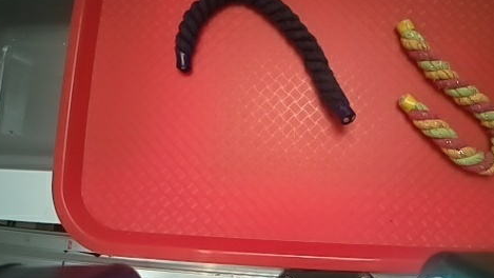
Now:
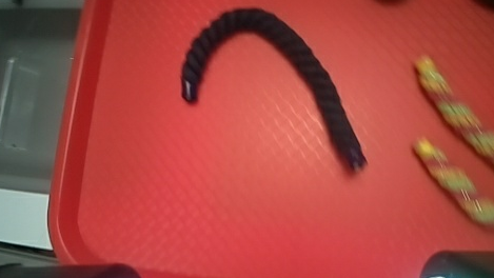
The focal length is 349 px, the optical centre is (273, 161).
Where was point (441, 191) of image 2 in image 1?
[426, 140]
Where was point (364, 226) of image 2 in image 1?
[357, 179]
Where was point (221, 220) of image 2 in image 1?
[221, 182]
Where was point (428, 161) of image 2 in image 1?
[412, 114]
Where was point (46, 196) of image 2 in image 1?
[49, 172]
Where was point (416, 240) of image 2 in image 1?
[406, 189]
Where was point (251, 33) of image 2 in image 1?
[239, 5]
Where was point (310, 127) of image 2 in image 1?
[299, 89]
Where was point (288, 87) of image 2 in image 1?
[277, 54]
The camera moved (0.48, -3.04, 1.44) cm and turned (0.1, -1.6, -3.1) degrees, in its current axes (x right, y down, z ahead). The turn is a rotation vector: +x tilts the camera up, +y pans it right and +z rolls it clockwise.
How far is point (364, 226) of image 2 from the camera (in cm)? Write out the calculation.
Match in image 1: (357, 179)
Lens distortion: small
With the camera's turn undone = (357, 179) rotated by (-0.1, 1.6, 3.1) degrees = (366, 185)
Disparity in y = 185 - 226 = -41 px
Pixels from centre = 185 - 161 = 24 px
Depth = (focal length * move down - pixels from centre * move ahead) / disparity = (349 * (-3.04) - 24 * 1.44) / (-41) = (-1060.96 - 34.56) / (-41) = -1095.52 / (-41) = 26.7 cm
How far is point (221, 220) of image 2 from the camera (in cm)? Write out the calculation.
Match in image 1: (221, 182)
Lens distortion: small
With the camera's turn undone = (221, 182) rotated by (-0.1, 1.6, 3.1) degrees = (230, 180)
Disparity in y = 180 - 220 = -40 px
Pixels from centre = 180 - 161 = 19 px
Depth = (focal length * move down - pixels from centre * move ahead) / disparity = (349 * (-3.04) - 19 * 1.44) / (-40) = (-1060.96 - 27.36) / (-40) = -1088.32 / (-40) = 27.2 cm
